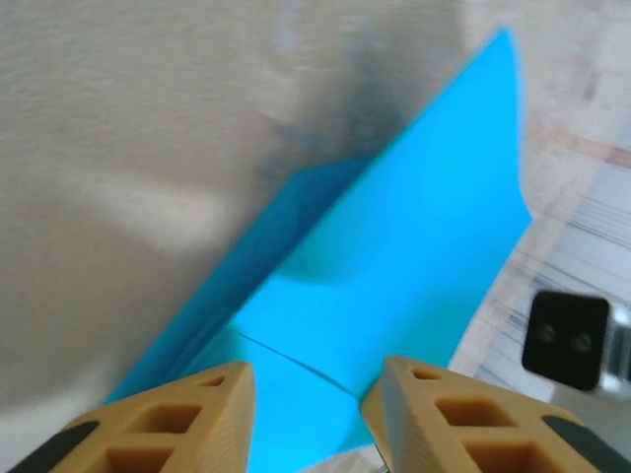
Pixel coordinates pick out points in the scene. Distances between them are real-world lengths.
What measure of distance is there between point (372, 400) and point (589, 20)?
0.783 ft

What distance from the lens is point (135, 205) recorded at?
7.6cm

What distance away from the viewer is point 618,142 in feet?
1.837

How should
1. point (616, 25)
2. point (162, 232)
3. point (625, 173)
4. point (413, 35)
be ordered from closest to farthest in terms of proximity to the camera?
1. point (162, 232)
2. point (413, 35)
3. point (616, 25)
4. point (625, 173)

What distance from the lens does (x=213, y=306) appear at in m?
0.102

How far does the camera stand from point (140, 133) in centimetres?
7.0

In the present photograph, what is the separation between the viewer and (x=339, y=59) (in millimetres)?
96

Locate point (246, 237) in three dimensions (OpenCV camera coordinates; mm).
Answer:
(-17, 1, 102)

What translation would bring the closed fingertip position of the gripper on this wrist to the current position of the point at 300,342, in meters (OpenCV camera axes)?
(-0.004, -0.002, 0.020)

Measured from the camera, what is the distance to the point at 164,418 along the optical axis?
2.85 inches

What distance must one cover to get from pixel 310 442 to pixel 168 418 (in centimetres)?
6.9

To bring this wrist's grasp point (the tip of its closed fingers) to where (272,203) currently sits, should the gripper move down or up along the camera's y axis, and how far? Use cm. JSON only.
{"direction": "up", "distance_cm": 4.2}

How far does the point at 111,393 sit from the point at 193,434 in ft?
0.153

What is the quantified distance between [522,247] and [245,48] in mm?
398

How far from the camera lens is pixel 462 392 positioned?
0.071 m

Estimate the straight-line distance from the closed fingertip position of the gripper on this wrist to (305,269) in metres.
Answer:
0.029

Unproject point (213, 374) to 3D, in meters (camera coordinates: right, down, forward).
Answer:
(-0.021, 0.030, 0.082)

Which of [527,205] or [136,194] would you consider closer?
[136,194]

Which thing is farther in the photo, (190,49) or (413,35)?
(413,35)

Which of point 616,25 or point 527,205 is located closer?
point 616,25

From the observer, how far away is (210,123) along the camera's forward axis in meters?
0.079

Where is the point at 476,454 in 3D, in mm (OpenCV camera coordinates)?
(25, 34, 58)

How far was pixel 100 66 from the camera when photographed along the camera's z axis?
6.1cm

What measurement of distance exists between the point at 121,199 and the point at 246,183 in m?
0.030

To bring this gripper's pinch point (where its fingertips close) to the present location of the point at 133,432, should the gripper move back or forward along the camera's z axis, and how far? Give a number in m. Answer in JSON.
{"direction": "back", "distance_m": 0.029}

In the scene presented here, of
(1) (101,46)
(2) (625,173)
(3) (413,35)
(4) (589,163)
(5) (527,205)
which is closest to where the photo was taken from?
(1) (101,46)

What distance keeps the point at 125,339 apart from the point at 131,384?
1.4 cm
